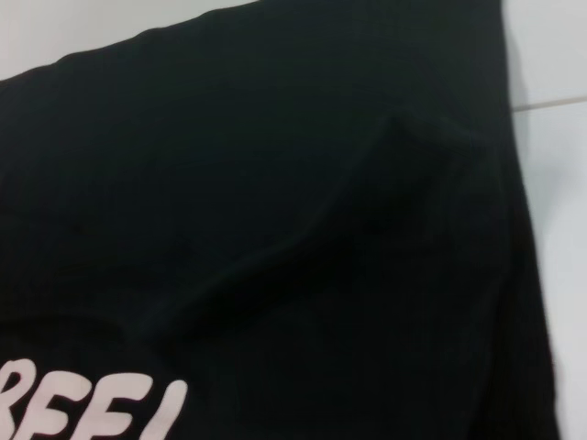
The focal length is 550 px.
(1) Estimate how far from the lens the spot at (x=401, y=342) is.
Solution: Looks like 9.9 in.
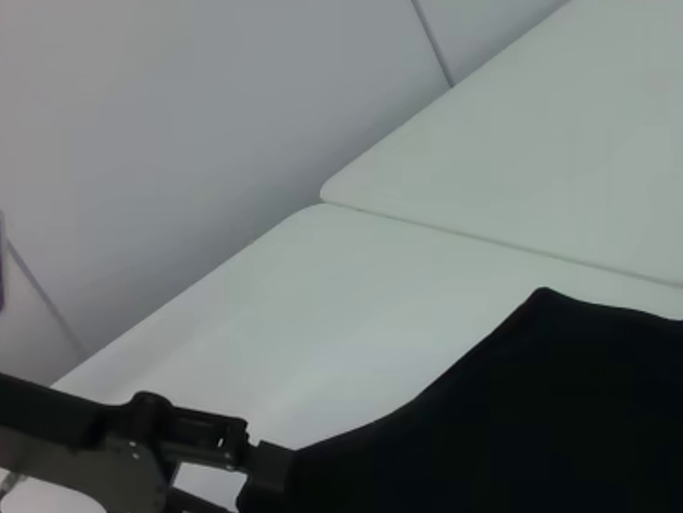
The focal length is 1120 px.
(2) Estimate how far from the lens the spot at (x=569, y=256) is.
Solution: Looks like 26.3 in.
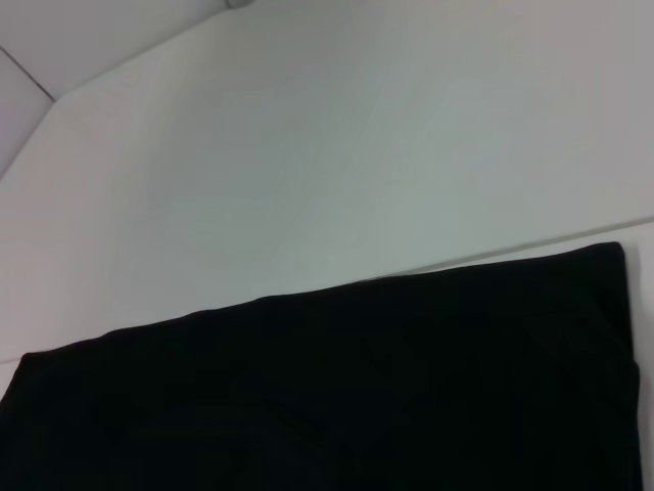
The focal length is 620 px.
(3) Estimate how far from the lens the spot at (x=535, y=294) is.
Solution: Looks like 13.3 in.
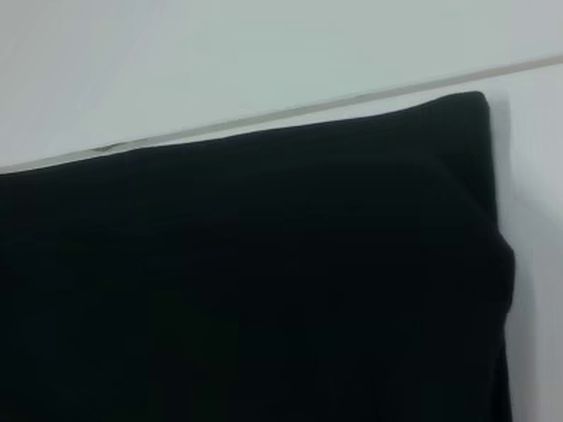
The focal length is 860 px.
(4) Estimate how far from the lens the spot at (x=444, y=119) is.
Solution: Looks like 12.6 in.
